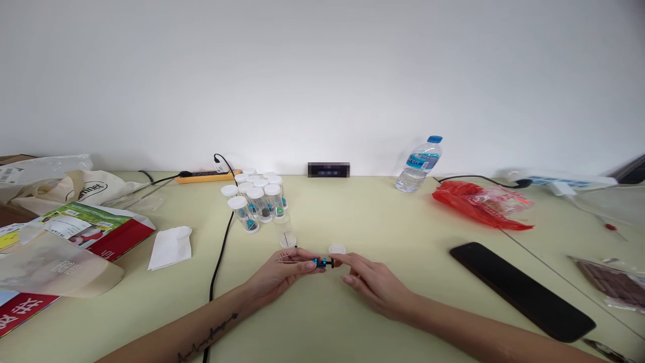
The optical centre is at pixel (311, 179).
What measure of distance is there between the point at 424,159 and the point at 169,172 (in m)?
0.922

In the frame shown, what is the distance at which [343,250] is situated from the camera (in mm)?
328

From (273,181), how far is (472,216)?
1.635ft

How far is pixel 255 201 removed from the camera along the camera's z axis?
15.37 inches

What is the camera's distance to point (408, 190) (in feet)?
1.717

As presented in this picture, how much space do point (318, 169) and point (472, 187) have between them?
480mm

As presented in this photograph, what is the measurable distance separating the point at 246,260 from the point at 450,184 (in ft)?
2.025

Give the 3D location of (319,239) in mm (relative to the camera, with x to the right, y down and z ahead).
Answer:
(19, 182, 366)

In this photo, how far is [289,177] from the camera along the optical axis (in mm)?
614

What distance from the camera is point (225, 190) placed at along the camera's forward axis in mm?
348

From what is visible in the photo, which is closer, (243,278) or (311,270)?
(311,270)

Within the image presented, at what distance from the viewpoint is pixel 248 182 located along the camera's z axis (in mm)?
372

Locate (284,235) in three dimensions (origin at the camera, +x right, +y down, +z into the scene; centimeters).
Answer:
(-5.9, 16.2, 34.8)

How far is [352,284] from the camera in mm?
227

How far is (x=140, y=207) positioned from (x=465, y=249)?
0.835 metres

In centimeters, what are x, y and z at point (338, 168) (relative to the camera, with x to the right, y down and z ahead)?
(9.6, -5.4, 57.3)

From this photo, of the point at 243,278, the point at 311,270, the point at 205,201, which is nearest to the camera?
the point at 311,270

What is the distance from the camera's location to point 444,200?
1.411 feet

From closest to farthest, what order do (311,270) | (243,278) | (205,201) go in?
(311,270) → (243,278) → (205,201)

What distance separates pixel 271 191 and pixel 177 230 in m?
0.251

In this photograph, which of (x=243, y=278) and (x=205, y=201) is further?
(x=205, y=201)

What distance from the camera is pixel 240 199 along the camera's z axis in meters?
0.314
